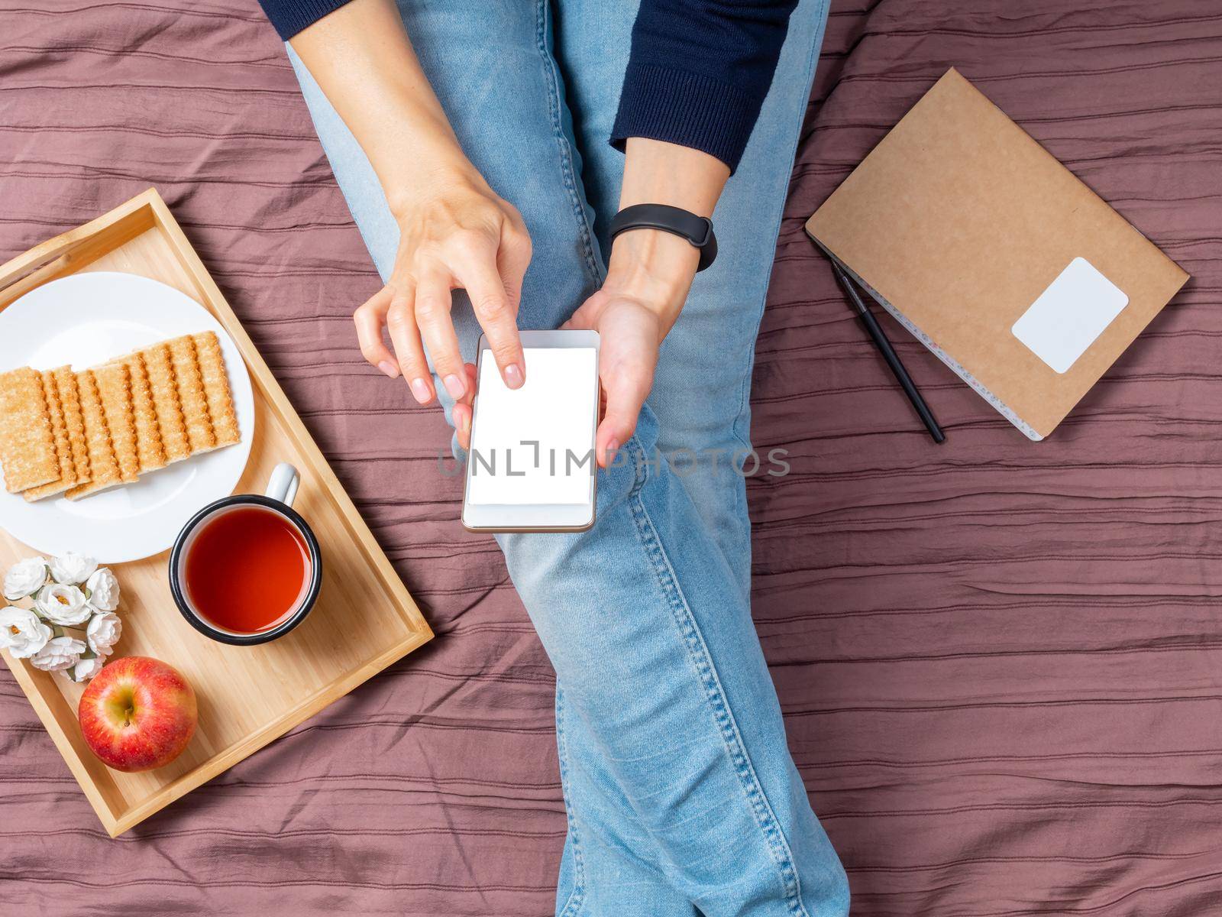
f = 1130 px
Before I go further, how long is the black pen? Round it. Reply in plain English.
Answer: The longest measurement of the black pen is around 15 cm.
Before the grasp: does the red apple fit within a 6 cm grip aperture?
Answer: No
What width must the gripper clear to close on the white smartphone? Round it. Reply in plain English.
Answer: Width-wise, the white smartphone comes in at 6 cm.
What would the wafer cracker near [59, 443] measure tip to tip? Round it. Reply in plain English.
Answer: In real life, the wafer cracker near [59, 443] is about 8 cm long.
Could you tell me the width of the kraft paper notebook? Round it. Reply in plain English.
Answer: The true width of the kraft paper notebook is 16 cm.
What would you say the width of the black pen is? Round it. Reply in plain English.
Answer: The span of the black pen from edge to edge is 1 cm.
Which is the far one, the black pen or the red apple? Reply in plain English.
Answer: For the black pen versus the red apple, the deeper object is the black pen.
